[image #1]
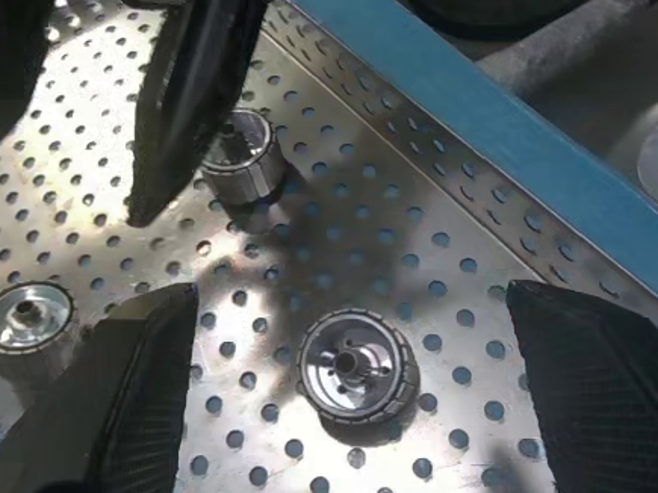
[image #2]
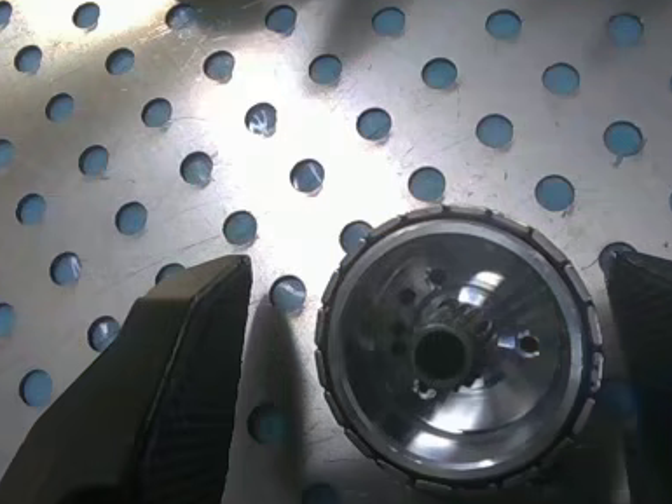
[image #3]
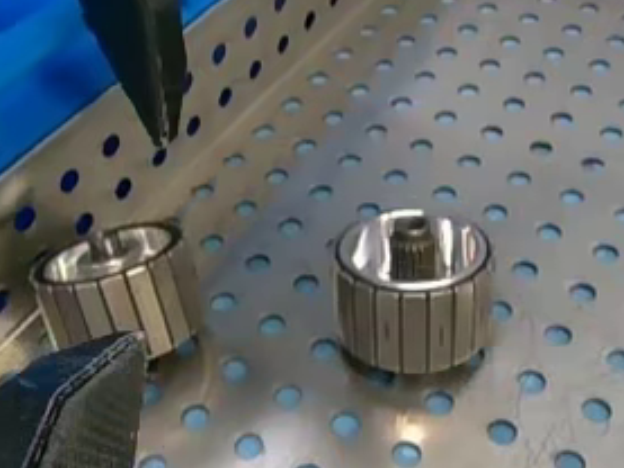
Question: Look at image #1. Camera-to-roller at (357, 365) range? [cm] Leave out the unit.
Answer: 20.3

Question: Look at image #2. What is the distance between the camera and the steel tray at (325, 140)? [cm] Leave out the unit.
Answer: 12.4

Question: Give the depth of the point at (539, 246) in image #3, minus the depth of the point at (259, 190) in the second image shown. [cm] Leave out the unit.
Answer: 10.2

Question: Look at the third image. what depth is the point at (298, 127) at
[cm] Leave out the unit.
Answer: 27.1

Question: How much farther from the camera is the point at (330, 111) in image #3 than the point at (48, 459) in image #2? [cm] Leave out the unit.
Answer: 21.0

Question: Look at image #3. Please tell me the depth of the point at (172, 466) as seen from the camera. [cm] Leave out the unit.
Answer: 18.7

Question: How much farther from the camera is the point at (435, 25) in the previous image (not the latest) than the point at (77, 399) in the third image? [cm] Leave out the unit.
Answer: 4.7

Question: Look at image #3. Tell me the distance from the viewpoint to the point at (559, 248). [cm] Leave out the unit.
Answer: 22.5

